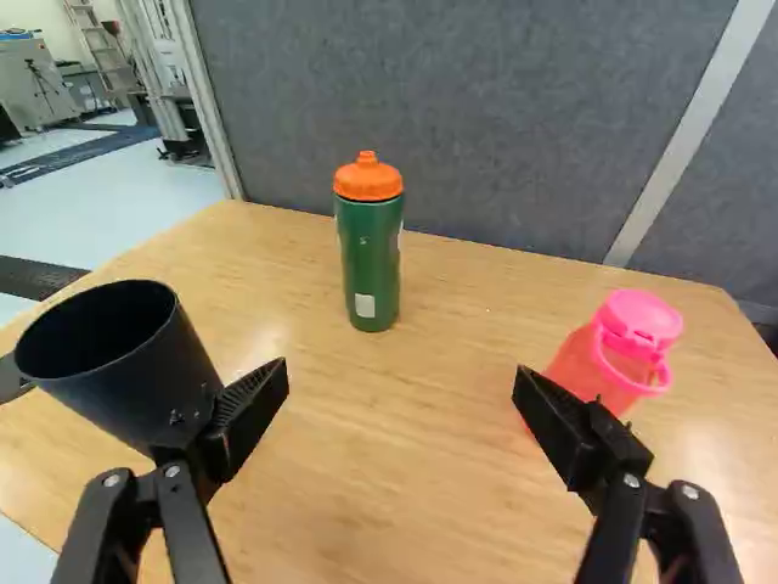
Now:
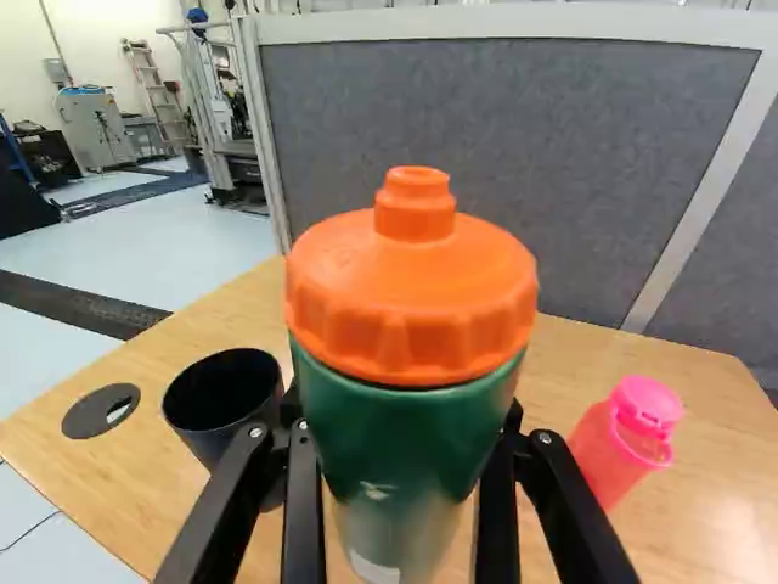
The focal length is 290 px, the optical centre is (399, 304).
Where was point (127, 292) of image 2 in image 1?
[79, 260]
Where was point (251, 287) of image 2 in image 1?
[193, 234]
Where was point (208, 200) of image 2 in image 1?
[161, 155]
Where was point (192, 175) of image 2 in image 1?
[143, 129]
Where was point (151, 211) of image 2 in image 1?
[99, 170]
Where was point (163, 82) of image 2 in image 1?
[100, 22]
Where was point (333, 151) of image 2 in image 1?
[274, 60]
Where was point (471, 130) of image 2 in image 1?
[437, 22]
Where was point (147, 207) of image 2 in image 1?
[95, 166]
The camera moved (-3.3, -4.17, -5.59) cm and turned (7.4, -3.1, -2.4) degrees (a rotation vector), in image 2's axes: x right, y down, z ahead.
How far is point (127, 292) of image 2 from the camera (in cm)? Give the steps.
In image 1: (79, 260)
Lens distortion: too large to triangulate
Depth: about 189.6 cm
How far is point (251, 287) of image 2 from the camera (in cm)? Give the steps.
In image 1: (193, 234)
Lens distortion: small
Corrected for the turn = (193, 234) rotated by (-7.4, 3.1, 2.4) degrees = (222, 267)
Shift in x = 222 - 251 = -29 px
Pixels from centre = 222 - 399 = -177 px
Depth = (focal length * move right - pixels from centre * move ahead) / shift = (290 * (-3.3) - (-177) * (-5.59)) / (-29) = (-957 - 989.43) / (-29) = -1946.43 / (-29) = 67.1 cm
